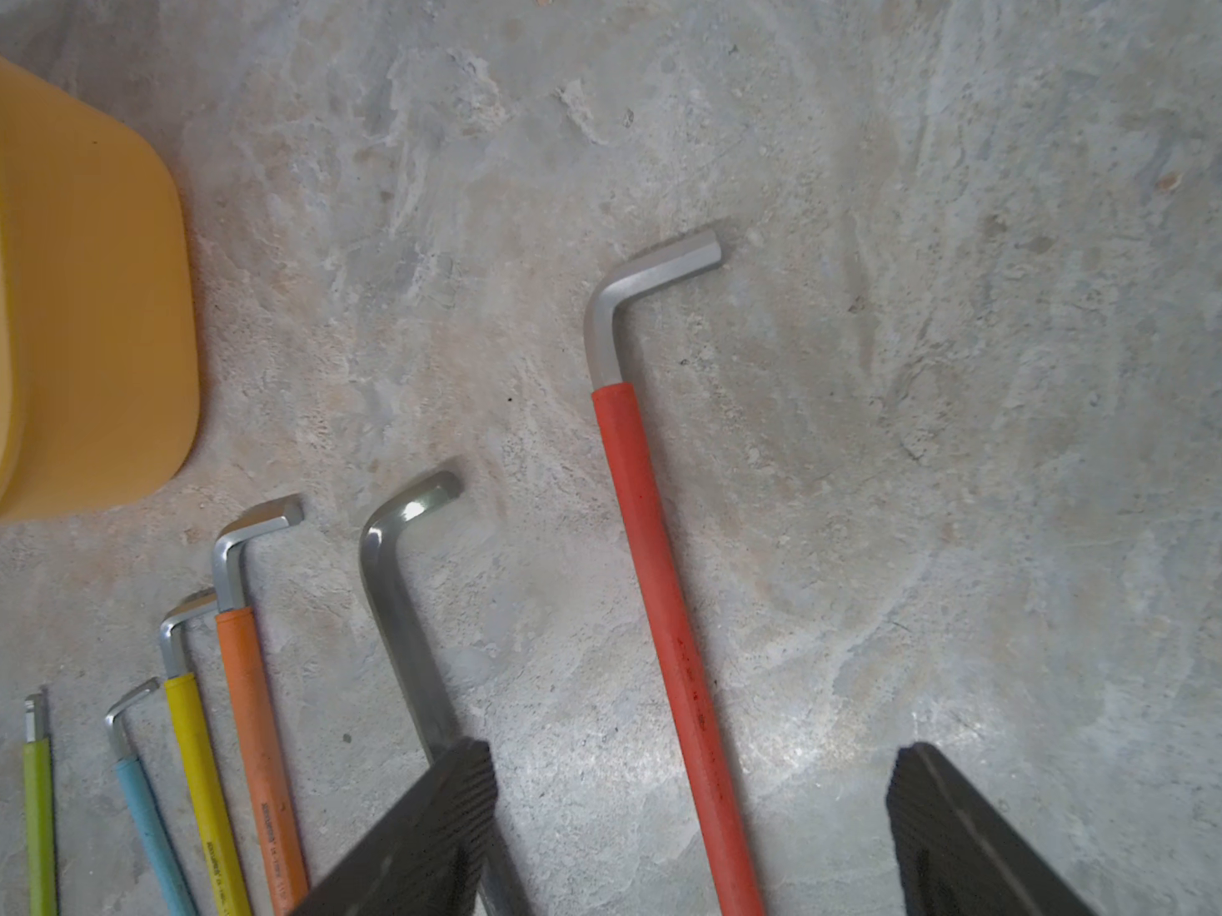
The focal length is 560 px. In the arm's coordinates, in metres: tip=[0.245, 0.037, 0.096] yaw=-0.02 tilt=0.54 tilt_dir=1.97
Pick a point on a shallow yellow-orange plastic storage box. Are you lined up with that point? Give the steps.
Shallow yellow-orange plastic storage box: pixel (56, 338)
Where the gripper would land: (762, 615)
Offset right in the image: about -0.207 m
Offset up in the image: about 0.079 m
Image right, in the arm's axes = (cos(yaw), sin(yaw)) = (cos(-0.02), sin(-0.02)) = (1.000, -0.020)
Image up, in the arm's axes = (-sin(yaw), cos(yaw)) = (0.020, 1.000)
Move = offset right * image right + offset up * image up = -0.207 * (1.000, -0.020) + 0.079 * (0.020, 1.000) = (-0.205, 0.083) m
Target = tip + move = (0.245, 0.037) + (-0.205, 0.083) = (0.040, 0.120) m
Distance to move = sqrt((-0.205)^2 + 0.083^2) = 0.221 m
Lined up (within 0.02 m)? 0.221 >= 0.02, so no
